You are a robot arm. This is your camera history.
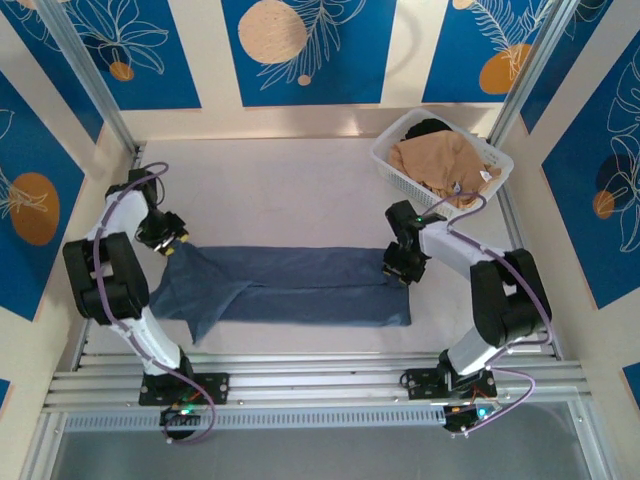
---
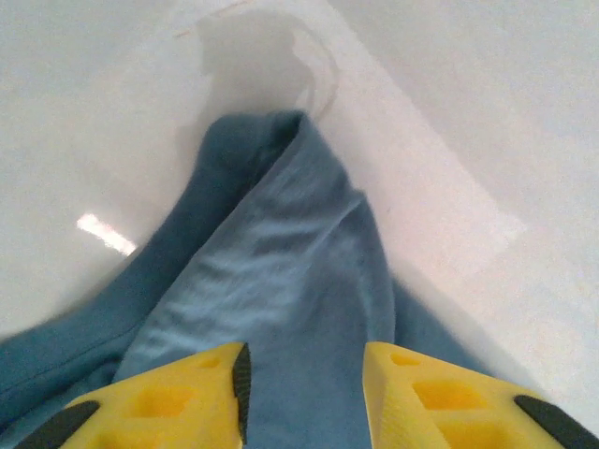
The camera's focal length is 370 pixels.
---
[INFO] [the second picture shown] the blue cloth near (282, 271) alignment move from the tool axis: Left by 0.8 centimeters, up by 0.2 centimeters
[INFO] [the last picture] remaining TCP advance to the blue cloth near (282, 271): 3.9 centimeters
